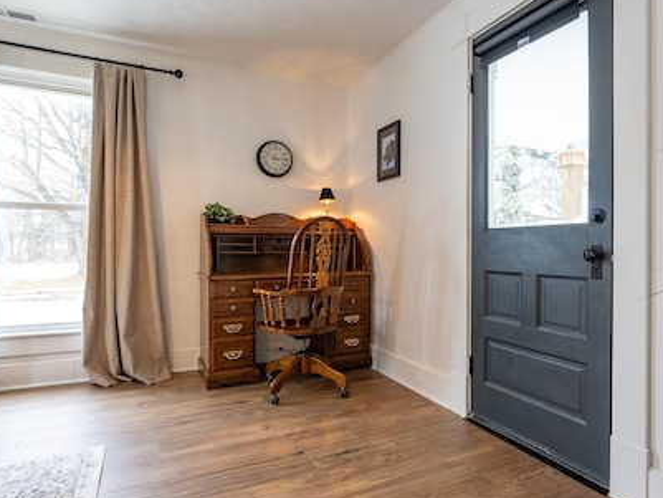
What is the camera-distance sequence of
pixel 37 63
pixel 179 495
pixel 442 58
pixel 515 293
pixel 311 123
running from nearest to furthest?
pixel 179 495, pixel 515 293, pixel 442 58, pixel 37 63, pixel 311 123

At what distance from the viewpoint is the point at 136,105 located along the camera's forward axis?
3168mm

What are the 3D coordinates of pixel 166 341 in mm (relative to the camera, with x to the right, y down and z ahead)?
(-1226, 696, 3319)

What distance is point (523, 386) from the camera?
6.58 ft

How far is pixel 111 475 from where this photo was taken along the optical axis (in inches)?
71.6

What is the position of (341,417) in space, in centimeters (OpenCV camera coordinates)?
(7, 93, 236)

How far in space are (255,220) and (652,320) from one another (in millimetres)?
2628

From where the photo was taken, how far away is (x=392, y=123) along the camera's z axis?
10.2 feet

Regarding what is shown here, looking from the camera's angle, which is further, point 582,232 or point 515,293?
point 515,293

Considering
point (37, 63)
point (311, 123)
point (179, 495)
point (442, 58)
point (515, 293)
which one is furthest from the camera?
point (311, 123)

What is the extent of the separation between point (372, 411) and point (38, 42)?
10.7ft

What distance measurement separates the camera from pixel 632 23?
150 cm

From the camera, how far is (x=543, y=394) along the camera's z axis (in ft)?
6.22

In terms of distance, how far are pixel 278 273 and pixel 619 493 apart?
2.38 metres

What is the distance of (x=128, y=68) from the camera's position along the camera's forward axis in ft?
10.4

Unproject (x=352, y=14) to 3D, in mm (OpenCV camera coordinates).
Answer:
(146, -1455, 2662)

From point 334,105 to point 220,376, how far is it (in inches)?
96.3

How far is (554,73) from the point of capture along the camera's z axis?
188cm

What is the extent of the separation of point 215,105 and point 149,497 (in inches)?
109

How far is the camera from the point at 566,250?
1.77 meters

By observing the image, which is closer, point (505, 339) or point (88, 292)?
point (505, 339)

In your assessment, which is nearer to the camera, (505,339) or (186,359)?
(505,339)

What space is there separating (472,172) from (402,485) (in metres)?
1.59
